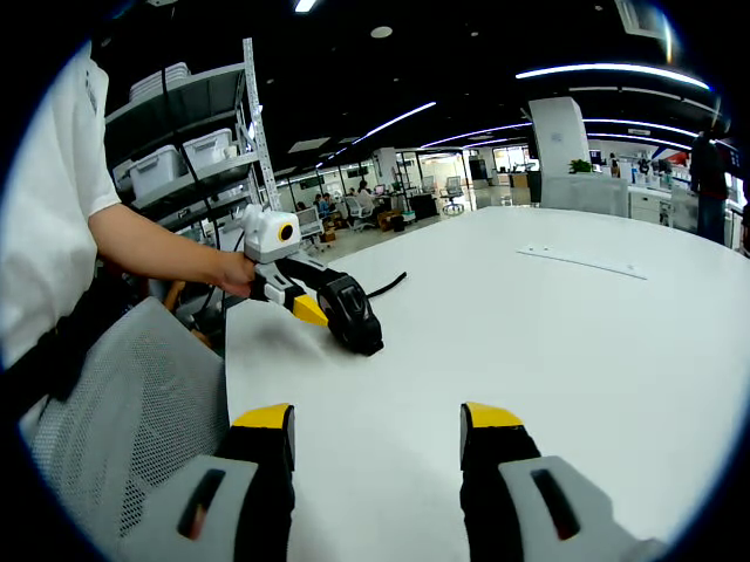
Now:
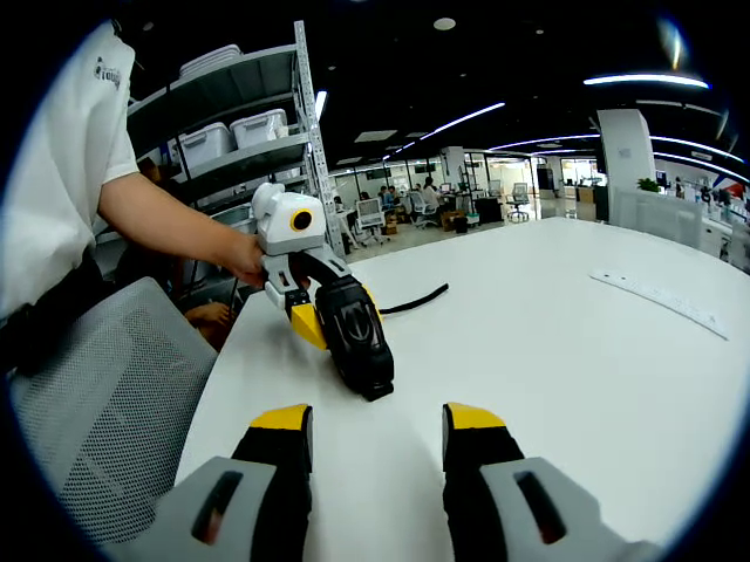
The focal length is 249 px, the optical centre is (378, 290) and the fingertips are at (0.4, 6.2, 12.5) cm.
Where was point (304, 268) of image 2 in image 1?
[287, 271]
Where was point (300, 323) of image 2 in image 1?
[304, 310]
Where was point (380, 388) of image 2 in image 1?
[375, 345]
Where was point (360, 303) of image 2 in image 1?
[353, 287]
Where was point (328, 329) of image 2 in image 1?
[332, 312]
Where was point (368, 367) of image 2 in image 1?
[364, 331]
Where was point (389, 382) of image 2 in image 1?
[379, 340]
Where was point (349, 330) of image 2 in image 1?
[350, 305]
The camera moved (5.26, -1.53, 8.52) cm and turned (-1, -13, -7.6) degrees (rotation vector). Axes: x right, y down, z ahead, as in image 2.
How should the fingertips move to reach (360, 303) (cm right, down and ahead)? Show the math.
Match in image 1: (353, 287)
Lens distortion: small
With the camera's turn undone = (353, 287) rotated by (1, 13, 7.6) degrees = (410, 283)
Shift in x = 410 - 360 = 50 px
Pixels from centre = 410 - 378 = 32 px
Depth = (focal length × move right - pixels from centre × move ahead) / shift = (249 × 5.26 - 32 × 8.52) / 50 = (1309.74 - 272.64) / 50 = 1037.1 / 50 = 20.7 cm
Right of the camera = (x - centre x) × depth / focal length = (360 - 378) × 20.7 / 249 = -1.5 cm
Down from the camera = (y - centre y) × depth / focal length = (303 - 290) × 20.7 / 249 = 1.1 cm
From the fingertips = (right, down, depth) - fingertips = (-1.5, 1.1, 20.7) - (0.4, 6.2, 12.5) = (-1.9, -5.1, 8.2) cm
Would closing now pinch that exact spot? no
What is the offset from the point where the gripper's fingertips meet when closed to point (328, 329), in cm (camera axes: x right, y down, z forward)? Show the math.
Match in image 1: (332, 312)
Lens distortion: small
With the camera's turn undone = (332, 312) rotated by (1, 13, 7.6) degrees = (387, 305)
Shift in x = 387 - 328 = 59 px
Pixels from centre = 387 - 378 = 9 px
Depth = (focal length × move right - pixels from centre × move ahead) / shift = (249 × 5.26 - 9 × 8.52) / 59 = (1309.74 - 76.68) / 59 = 1233.06 / 59 = 20.9 cm
Right of the camera = (x - centre x) × depth / focal length = (328 - 378) × 20.9 / 249 = -4.2 cm
Down from the camera = (y - centre y) × depth / focal length = (329 - 290) × 20.9 / 249 = 3.3 cm
From the fingertips = (right, down, depth) - fingertips = (-4.2, 3.3, 20.9) - (0.4, 6.2, 12.5) = (-4.6, -2.9, 8.4) cm
Would closing now pinch that exact spot? no
